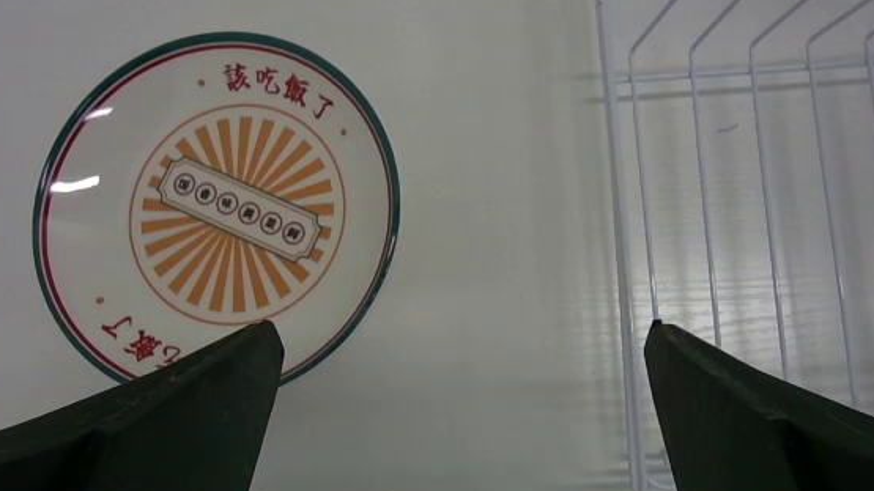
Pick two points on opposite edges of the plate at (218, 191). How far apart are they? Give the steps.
Actual span ~ 20.4 cm
Edges: (35, 206), (399, 206)
Apparent span = 399 - 35 = 364 px
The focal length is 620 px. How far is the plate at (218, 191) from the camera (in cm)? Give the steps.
Depth = focal length * actual span / apparent span = 620 * 20.4 / 364 = 34.7 cm
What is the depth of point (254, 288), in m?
0.334
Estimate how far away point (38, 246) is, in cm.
33.4
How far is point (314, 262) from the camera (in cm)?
33.5
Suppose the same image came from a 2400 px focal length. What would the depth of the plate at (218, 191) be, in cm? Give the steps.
Depth = focal length * actual span / apparent span = 2400 * 20.4 / 364 = 134.5 cm
